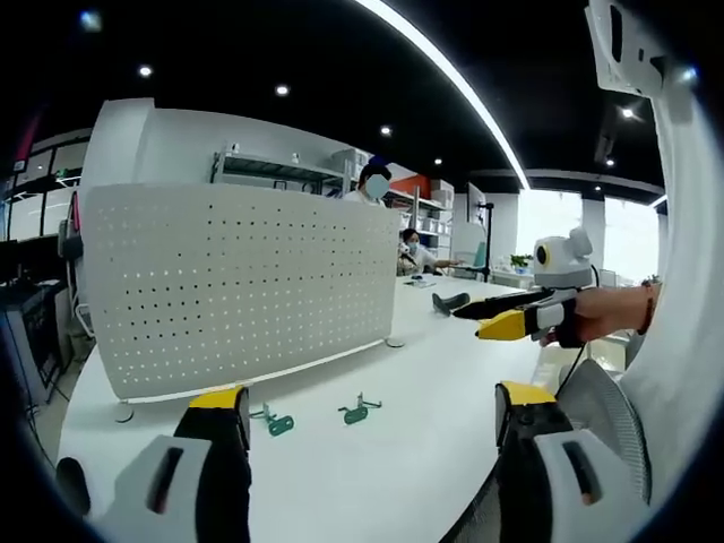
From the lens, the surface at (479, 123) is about 2.8 metres away.
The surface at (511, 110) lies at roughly 2.2 metres from the camera.
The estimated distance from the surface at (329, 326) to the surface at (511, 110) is 3.5 metres.
